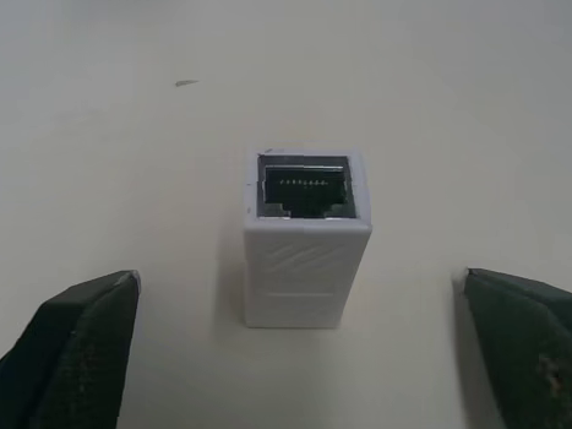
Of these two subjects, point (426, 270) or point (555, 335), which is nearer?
point (555, 335)

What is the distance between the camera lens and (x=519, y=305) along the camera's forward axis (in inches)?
3.16

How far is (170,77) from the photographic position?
5.86 inches

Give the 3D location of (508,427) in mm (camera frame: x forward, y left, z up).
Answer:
(84, -39, -37)

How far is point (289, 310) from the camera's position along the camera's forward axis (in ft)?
0.31

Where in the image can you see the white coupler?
(306, 239)

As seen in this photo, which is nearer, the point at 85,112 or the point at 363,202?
the point at 363,202

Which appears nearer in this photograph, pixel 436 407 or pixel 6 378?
pixel 6 378

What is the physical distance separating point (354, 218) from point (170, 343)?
47 millimetres

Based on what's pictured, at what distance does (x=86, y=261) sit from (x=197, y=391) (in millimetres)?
40

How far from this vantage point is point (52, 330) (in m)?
0.07

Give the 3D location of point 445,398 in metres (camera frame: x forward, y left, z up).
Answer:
(0.093, -0.031, -0.036)

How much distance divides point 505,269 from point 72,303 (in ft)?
0.30

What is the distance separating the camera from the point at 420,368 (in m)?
0.10

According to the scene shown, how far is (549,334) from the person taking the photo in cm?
7.1

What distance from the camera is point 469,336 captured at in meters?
0.10

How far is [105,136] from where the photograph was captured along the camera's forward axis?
132 millimetres
